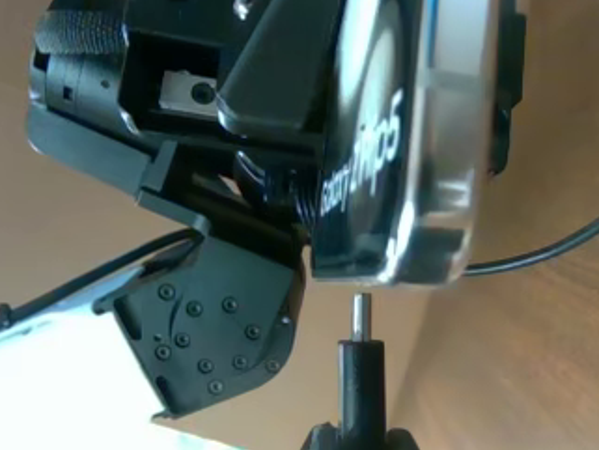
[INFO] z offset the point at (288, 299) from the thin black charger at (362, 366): 142 mm
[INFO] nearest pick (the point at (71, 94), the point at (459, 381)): the point at (71, 94)
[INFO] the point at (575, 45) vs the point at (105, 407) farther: the point at (575, 45)
